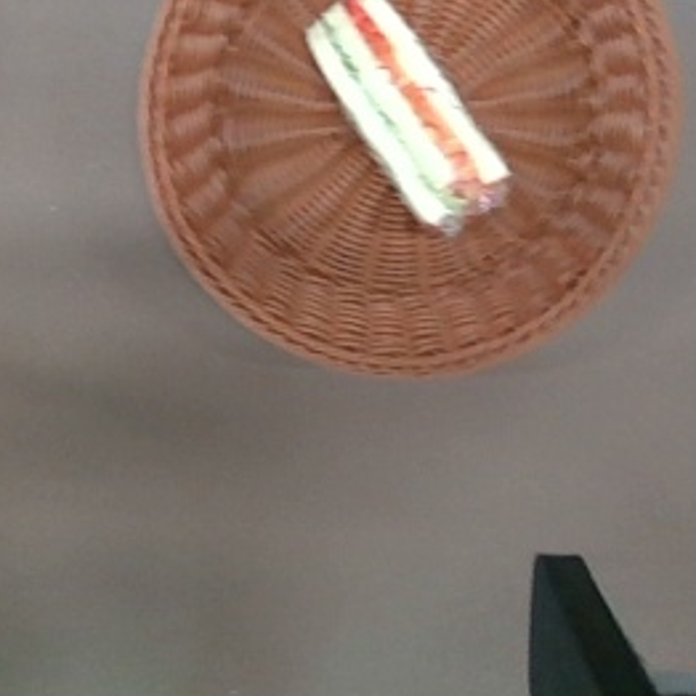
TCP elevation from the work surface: 470 millimetres
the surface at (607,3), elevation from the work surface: 42 millimetres
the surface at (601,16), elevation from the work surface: 32 millimetres
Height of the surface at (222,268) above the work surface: 48 millimetres
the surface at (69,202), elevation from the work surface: 0 millimetres
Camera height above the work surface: 617 millimetres
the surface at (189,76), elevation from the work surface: 37 millimetres
